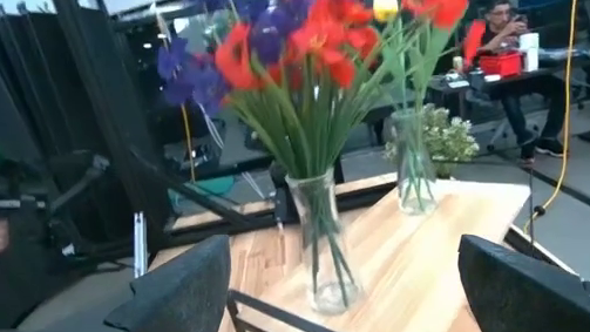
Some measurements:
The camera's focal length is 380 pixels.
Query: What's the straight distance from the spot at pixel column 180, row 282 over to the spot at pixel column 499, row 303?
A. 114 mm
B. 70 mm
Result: B.
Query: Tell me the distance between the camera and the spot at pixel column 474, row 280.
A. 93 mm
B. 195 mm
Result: A.
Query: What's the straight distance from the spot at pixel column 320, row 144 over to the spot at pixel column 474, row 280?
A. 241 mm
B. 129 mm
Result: A.
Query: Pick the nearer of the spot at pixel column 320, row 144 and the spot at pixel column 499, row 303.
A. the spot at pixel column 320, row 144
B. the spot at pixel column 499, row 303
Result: B.
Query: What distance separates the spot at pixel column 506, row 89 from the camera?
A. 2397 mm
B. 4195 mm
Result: A.
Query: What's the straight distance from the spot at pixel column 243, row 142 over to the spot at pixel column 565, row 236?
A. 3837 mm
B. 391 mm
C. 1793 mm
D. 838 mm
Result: C.
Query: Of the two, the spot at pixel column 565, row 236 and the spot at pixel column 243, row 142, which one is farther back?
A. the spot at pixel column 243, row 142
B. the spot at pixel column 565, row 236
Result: B.
